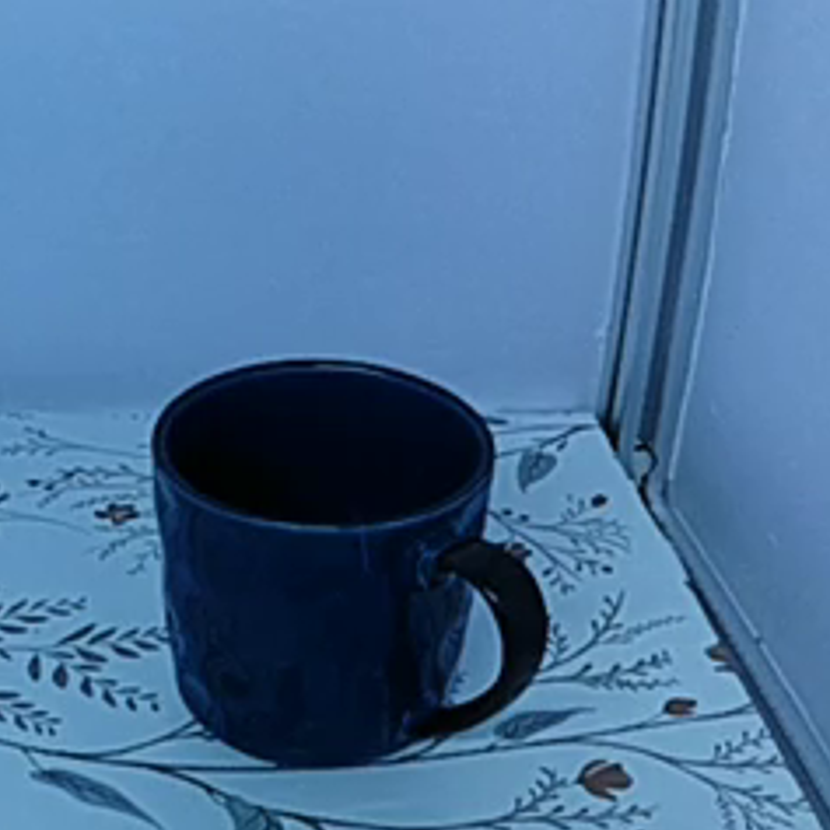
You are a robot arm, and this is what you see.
[request] Before the grasp: does the mug fit within a 1 in grip aperture? Answer yes or no.
[reply] No
[request] please estimate depth for the mug
[inches]
[reply] Close to 14.0 in.
